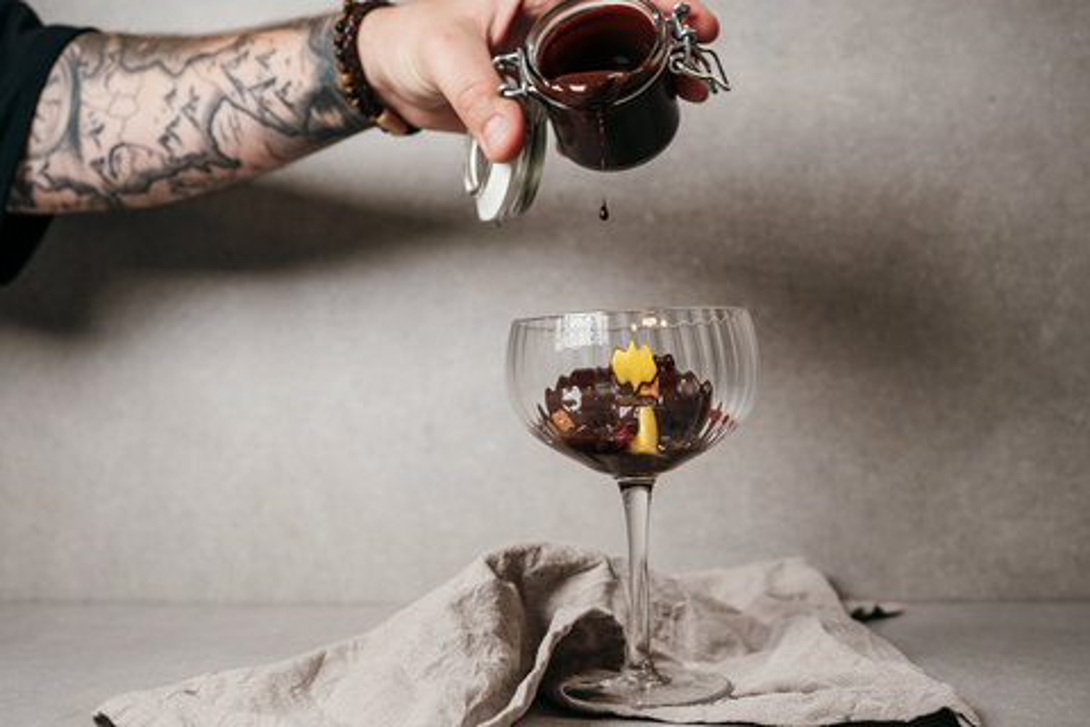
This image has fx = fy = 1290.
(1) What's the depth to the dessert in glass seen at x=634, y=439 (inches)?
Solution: 21.1
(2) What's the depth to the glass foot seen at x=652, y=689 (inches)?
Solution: 21.1
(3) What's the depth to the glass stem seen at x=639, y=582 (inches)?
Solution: 21.6
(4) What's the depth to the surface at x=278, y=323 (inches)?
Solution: 31.1
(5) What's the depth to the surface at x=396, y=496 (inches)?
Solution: 30.6
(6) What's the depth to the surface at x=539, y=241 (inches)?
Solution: 30.3
